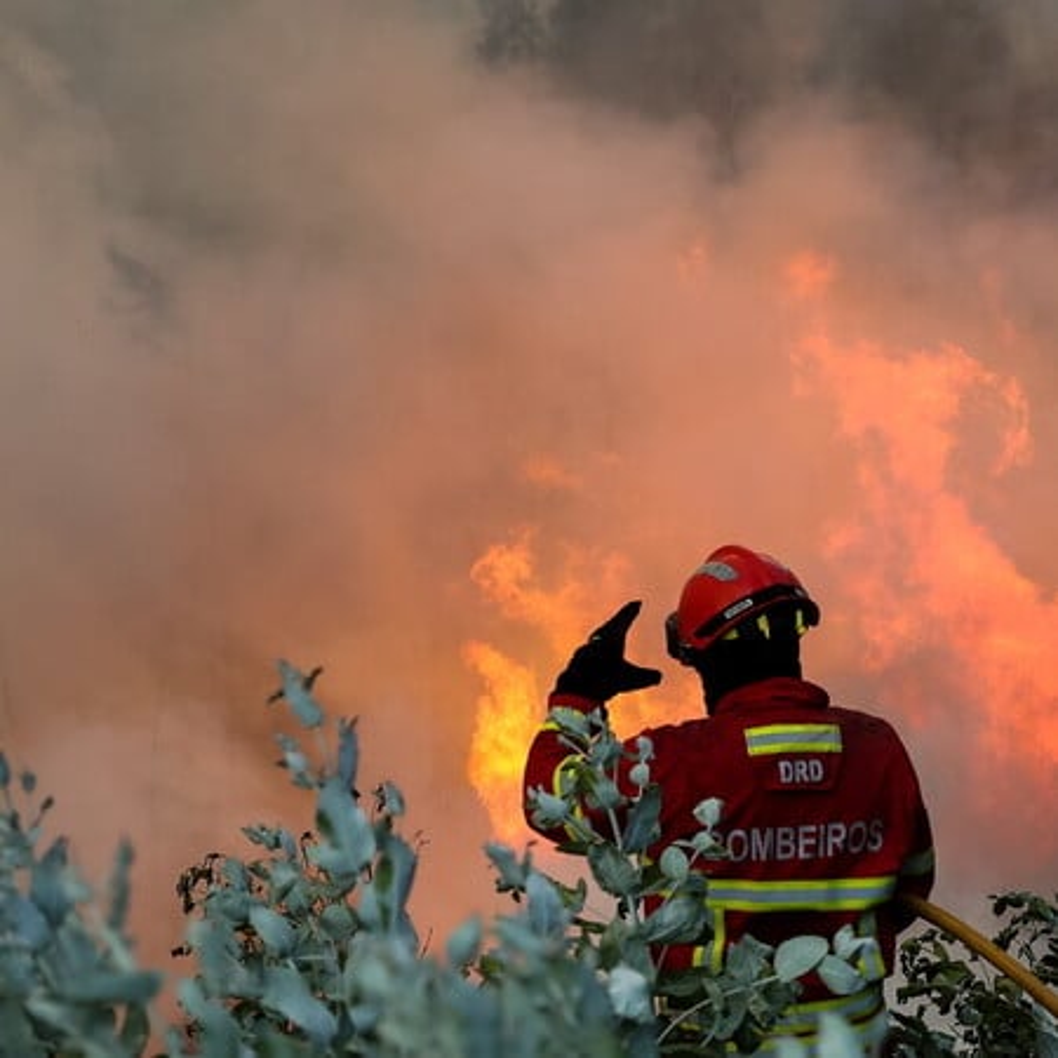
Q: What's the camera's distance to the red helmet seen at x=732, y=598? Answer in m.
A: 3.75 m
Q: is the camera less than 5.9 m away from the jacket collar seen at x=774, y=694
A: Yes
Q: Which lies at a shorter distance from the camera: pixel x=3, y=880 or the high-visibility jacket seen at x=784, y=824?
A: Pixel x=3, y=880
